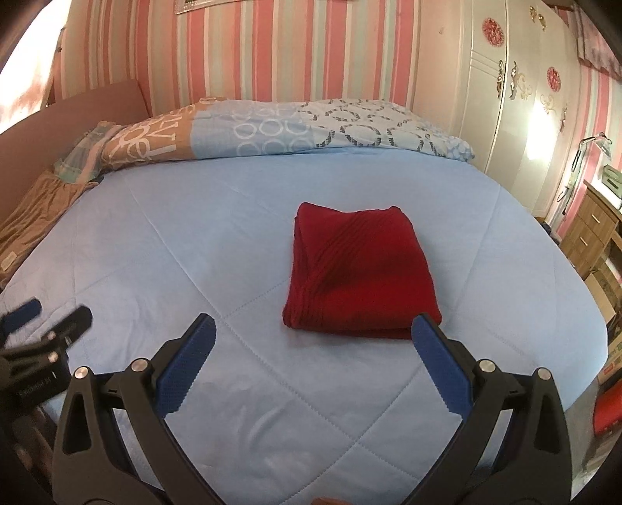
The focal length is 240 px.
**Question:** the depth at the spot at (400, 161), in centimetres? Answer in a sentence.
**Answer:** Along the camera's viewing axis, the spot at (400, 161) is 82.0 cm out.

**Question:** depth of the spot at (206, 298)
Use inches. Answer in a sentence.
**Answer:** The spot at (206, 298) appears at a camera distance of 13.7 in.

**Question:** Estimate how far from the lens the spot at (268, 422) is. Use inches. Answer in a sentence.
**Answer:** In camera coordinates, the spot at (268, 422) has a depth of 8.5 in.

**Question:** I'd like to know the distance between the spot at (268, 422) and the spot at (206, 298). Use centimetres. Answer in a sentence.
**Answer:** The distance of the spot at (268, 422) from the spot at (206, 298) is about 21.1 cm.

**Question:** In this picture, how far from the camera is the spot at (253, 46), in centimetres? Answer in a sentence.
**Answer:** From the lens, the spot at (253, 46) is about 123.5 cm away.

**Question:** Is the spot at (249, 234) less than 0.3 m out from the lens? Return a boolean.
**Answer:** False

